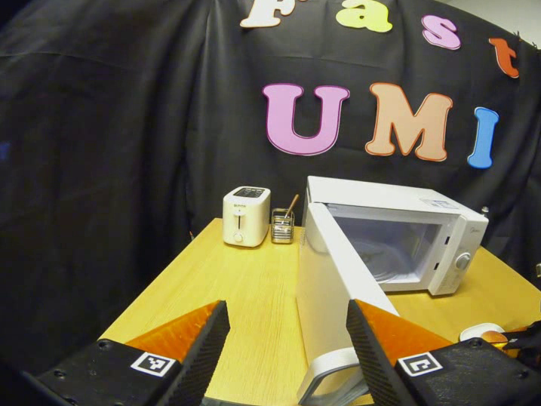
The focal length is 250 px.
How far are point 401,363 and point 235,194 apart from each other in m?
0.66

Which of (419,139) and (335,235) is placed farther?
(419,139)

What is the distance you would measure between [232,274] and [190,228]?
0.47m

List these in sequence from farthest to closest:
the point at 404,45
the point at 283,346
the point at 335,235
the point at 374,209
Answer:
the point at 404,45 > the point at 374,209 > the point at 283,346 > the point at 335,235

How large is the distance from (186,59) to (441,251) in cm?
102.8

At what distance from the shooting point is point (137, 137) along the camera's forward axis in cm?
60.6

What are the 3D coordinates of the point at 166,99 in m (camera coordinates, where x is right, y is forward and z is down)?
(-0.363, 0.701, -0.395)

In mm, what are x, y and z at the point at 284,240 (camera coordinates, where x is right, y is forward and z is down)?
(42, 708, 126)

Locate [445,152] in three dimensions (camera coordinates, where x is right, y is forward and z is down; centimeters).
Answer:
(65.3, 71.4, -21.9)

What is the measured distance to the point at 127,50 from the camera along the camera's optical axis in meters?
0.45

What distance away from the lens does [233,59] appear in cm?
75.0

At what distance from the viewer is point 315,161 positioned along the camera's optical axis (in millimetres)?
823

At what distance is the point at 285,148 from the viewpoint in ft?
2.73

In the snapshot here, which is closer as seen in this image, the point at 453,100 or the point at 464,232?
the point at 464,232

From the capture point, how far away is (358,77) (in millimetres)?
706

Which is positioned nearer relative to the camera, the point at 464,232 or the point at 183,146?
the point at 464,232

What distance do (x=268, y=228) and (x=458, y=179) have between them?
768 millimetres

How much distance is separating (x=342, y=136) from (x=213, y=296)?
2.244 ft

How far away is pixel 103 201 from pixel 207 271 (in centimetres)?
33.9

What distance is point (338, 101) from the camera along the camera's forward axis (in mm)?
745

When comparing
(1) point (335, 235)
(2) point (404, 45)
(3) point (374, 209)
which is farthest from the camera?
(2) point (404, 45)

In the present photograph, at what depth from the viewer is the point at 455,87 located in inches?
24.77

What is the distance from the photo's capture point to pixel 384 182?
79.3 cm
